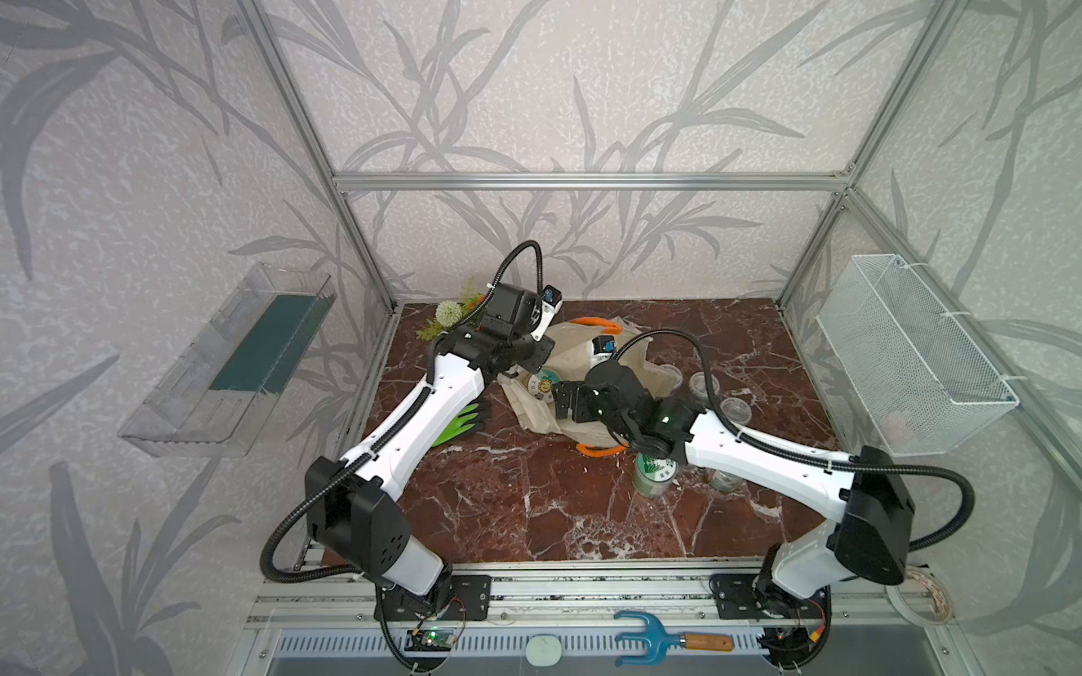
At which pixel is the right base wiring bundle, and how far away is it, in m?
(799, 639), 0.715 m
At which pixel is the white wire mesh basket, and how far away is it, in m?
(940, 395), 0.615 m
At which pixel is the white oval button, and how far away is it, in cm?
(542, 650), 68.1 cm
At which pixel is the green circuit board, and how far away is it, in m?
(417, 640), 0.727 m
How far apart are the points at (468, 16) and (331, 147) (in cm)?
41.1
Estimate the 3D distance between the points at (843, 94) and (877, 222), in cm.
27.0
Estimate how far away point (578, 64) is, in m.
0.801
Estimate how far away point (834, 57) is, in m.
0.795
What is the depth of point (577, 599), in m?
0.765
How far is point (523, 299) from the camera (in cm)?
61.5
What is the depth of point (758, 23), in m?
0.753
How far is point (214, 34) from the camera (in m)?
0.670
